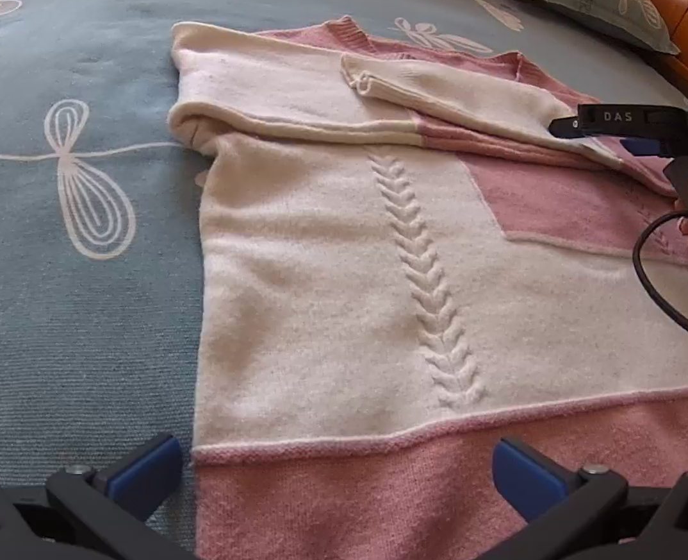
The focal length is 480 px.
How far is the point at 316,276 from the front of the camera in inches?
7.89

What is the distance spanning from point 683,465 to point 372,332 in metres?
0.18

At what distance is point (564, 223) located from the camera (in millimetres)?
277

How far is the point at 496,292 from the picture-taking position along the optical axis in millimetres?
219

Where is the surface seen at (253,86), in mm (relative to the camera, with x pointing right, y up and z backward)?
(-57, 124, -285)

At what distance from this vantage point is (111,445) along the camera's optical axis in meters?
0.14

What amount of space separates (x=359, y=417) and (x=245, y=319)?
55mm

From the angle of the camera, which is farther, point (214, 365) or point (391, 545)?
point (214, 365)

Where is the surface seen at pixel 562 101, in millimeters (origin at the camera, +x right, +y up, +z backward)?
(222, 186, -428)

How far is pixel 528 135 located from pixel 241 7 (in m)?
0.30

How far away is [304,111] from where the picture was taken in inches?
11.04

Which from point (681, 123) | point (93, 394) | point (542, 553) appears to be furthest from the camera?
point (681, 123)

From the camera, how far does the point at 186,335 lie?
172mm

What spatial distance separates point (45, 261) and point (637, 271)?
13.15 inches

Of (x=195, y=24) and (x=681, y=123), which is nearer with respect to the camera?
(x=681, y=123)

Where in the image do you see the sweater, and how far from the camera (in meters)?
(408, 280), 0.214 meters

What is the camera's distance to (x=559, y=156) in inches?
12.92

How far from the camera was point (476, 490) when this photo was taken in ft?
0.52
